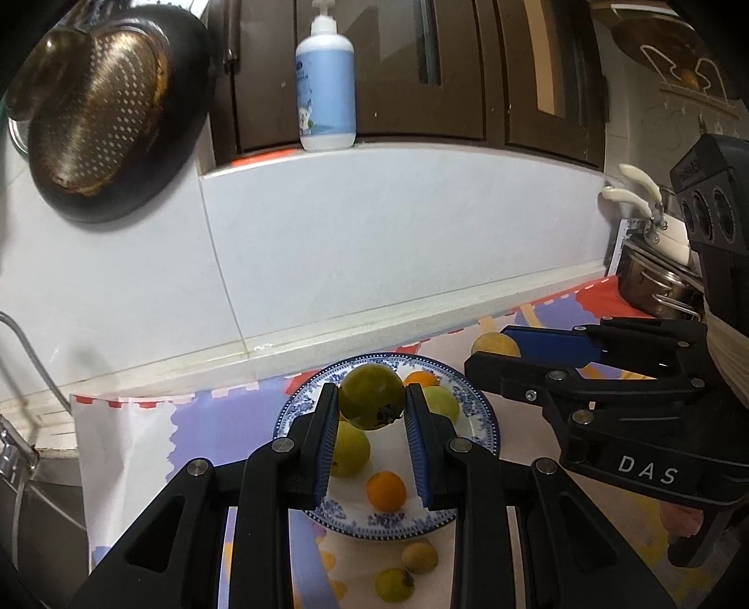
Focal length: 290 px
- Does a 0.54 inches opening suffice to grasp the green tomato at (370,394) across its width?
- No.
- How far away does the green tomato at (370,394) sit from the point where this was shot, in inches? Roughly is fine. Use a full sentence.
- The green tomato at (370,394) sits 4 inches from the camera.
